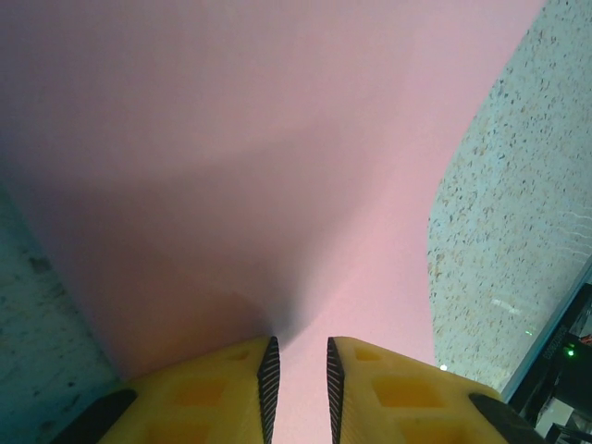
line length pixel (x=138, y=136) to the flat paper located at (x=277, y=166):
3.0 cm.
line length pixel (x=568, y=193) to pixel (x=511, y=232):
9.4 cm.
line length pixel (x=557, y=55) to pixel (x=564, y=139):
6.2 cm.
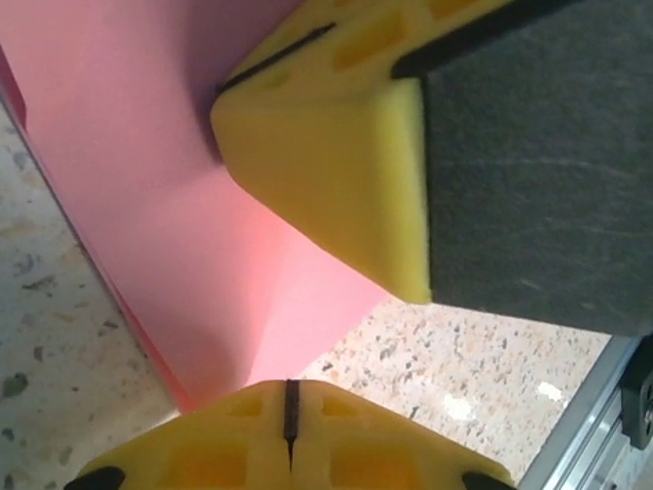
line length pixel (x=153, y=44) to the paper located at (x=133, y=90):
0.8 cm.
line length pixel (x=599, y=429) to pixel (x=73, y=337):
29.3 cm.
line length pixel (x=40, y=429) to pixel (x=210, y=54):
6.4 cm.
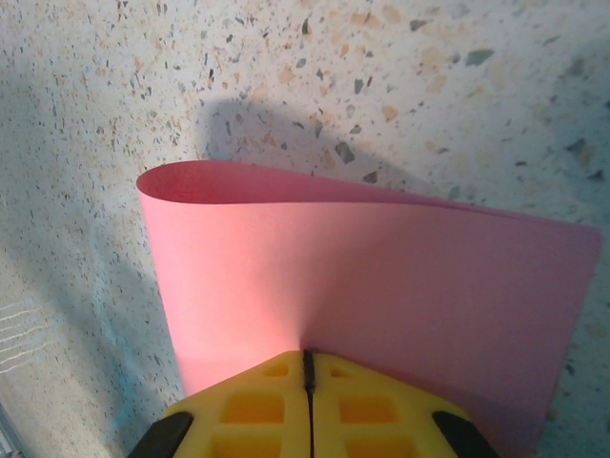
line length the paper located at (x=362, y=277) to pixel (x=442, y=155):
2.8 cm.
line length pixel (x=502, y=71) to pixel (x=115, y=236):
14.7 cm.
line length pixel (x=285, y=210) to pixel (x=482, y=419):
5.6 cm.
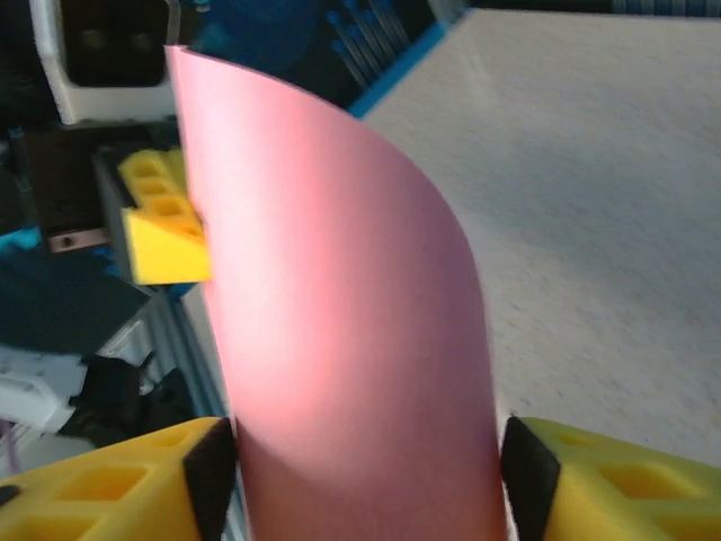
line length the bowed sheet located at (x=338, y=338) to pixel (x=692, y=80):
54.3 cm.
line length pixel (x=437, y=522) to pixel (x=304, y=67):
77.3 cm.
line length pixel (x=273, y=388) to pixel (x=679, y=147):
48.1 cm.
